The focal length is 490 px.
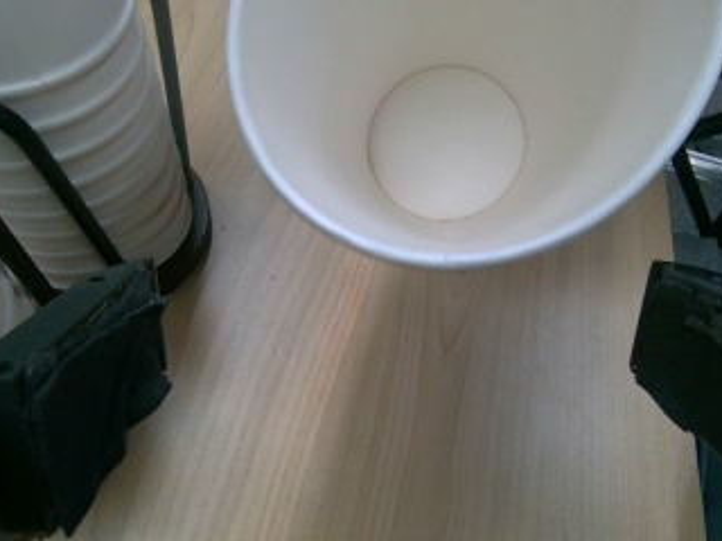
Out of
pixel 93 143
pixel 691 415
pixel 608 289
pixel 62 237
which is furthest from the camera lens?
pixel 608 289

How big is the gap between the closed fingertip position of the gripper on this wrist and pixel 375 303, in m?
0.142

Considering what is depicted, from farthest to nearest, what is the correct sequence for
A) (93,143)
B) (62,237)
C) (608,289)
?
(608,289)
(62,237)
(93,143)

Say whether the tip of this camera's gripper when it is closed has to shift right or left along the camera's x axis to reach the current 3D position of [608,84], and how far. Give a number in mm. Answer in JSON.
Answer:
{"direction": "right", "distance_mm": 51}

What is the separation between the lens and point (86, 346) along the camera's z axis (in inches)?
2.61

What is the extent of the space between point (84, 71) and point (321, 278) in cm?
14.6

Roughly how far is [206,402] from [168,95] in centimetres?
13.6

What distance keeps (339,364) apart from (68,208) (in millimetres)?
133

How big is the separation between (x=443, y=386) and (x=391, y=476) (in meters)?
0.049

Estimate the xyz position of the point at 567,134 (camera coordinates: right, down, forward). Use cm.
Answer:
(5.6, -3.7, 13.4)

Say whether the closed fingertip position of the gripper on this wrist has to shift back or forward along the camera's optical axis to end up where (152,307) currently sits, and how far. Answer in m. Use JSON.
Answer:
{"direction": "back", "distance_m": 0.030}

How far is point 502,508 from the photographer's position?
212 mm

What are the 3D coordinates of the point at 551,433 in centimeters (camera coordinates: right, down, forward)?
(8.9, 7.7, 23.2)

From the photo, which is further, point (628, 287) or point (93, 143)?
point (628, 287)

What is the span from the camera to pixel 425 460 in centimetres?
21.7

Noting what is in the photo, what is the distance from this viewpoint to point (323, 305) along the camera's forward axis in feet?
0.821

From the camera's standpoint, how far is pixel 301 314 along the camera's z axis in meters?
0.246

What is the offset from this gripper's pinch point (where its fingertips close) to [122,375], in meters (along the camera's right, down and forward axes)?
(-0.044, 0.010, -0.038)

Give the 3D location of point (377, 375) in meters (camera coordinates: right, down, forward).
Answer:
(0.008, 0.050, 0.235)

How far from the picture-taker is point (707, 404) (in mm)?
70

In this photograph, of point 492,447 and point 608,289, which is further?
point 608,289

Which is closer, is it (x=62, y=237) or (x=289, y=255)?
(x=62, y=237)

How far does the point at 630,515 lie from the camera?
0.218 metres

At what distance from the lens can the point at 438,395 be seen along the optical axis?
0.234 meters

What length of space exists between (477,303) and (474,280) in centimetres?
1.4

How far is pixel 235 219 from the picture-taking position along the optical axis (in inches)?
10.62

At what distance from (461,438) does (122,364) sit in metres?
0.182
